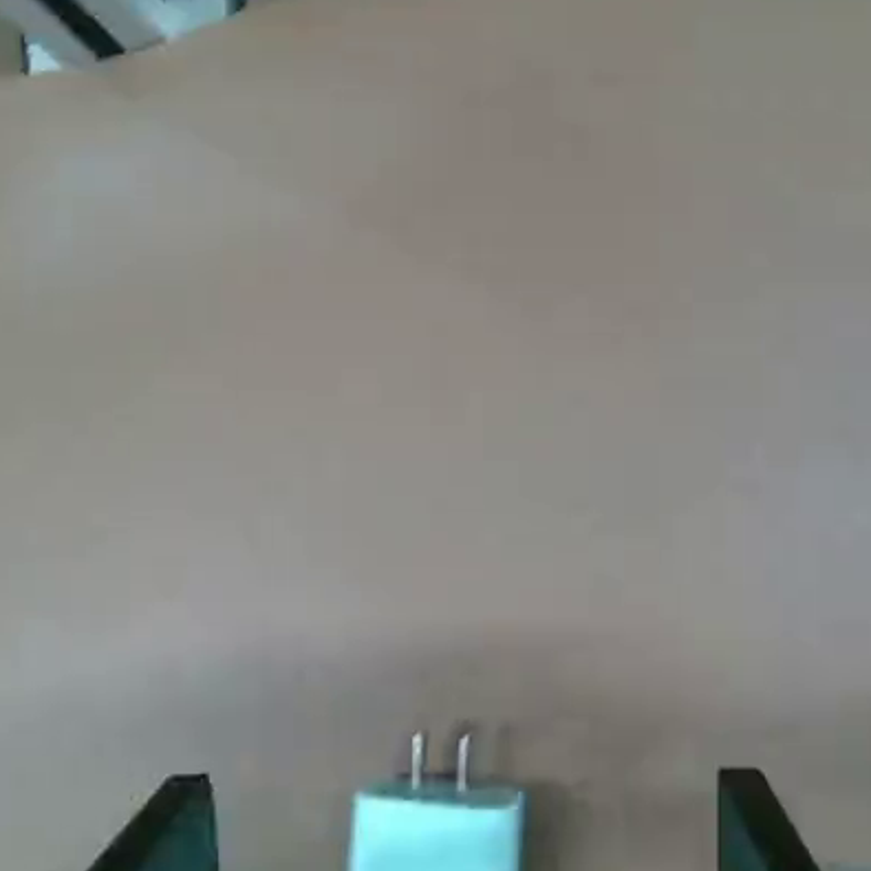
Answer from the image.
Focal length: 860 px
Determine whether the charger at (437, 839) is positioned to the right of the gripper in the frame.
No
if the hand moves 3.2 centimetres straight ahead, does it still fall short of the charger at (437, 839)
Yes
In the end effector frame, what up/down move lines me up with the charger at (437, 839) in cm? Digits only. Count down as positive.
+4.2
